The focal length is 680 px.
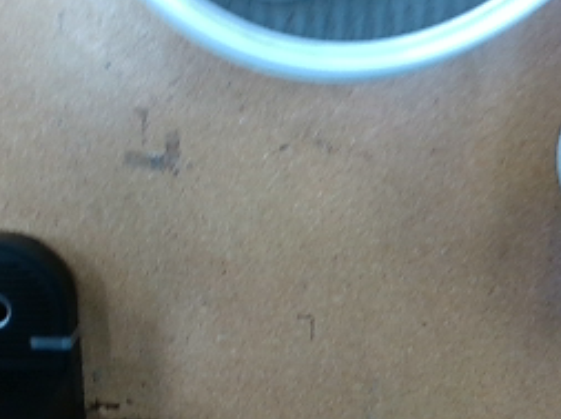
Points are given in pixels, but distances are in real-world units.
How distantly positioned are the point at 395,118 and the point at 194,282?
0.702 ft

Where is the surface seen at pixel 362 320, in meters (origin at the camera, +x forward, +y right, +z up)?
(0.580, 0.070, -0.095)

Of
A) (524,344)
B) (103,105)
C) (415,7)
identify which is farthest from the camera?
(524,344)

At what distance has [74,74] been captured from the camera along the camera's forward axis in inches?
20.70

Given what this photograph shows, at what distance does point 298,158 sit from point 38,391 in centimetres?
27.3

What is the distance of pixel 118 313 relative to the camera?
1.893 feet

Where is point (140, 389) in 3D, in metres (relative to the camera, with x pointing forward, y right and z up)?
(0.596, -0.123, -0.158)

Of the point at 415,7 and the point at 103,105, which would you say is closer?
the point at 415,7

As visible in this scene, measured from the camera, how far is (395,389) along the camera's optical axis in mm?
597

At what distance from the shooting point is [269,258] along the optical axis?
0.565 metres

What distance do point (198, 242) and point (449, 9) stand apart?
0.294 meters

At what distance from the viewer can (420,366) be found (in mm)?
591

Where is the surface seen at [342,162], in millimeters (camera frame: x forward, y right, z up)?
(546, 50, 37)

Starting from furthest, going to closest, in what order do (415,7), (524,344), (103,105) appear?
(524,344) → (103,105) → (415,7)

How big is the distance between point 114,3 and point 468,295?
1.213ft

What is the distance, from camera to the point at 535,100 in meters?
0.535

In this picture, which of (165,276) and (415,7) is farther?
(165,276)

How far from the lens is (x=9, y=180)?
54.7 centimetres

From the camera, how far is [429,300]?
576 millimetres

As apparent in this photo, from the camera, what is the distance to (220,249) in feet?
1.847

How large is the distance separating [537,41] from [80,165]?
1.207 feet

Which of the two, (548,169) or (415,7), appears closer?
(415,7)

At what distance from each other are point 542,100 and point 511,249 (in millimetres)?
122
